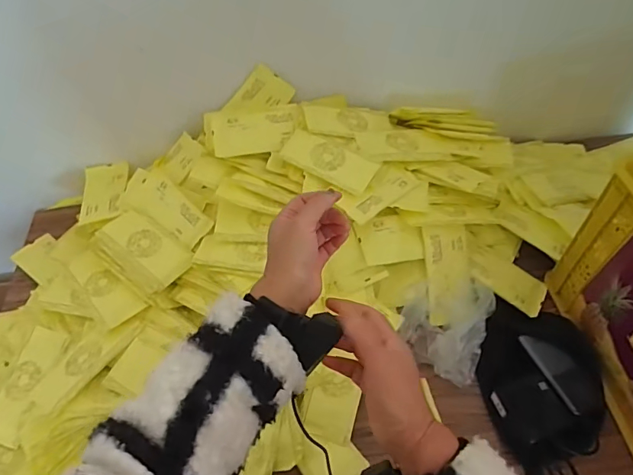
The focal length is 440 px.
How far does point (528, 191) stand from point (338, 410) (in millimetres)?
545

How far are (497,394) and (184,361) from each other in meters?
0.51

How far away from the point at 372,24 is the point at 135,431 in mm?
1344

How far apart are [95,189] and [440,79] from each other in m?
1.04

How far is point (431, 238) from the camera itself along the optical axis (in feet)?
2.40

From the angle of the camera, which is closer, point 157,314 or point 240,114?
point 157,314

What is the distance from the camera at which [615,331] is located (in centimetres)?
62.5

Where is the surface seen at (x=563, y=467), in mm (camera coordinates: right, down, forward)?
(342, 319, 613)

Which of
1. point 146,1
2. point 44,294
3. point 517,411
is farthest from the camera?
point 146,1

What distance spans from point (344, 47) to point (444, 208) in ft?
2.92

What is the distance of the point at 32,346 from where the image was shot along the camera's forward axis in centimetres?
71.5

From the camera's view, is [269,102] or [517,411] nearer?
[517,411]

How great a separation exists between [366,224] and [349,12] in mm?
925

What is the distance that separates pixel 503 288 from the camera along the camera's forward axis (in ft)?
2.50

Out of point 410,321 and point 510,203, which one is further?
point 510,203

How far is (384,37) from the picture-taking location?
136.9cm

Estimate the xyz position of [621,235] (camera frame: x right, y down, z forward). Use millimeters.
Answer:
(407, -3, 591)

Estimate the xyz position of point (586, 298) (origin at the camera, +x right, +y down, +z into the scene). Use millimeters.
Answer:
(419, 95, 685)

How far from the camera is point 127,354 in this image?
669mm

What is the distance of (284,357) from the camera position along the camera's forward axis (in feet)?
1.24

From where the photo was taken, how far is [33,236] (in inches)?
37.42

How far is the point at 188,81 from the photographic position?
1306 millimetres

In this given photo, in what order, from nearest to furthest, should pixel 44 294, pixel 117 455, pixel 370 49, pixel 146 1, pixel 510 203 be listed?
pixel 117 455 → pixel 44 294 → pixel 510 203 → pixel 146 1 → pixel 370 49
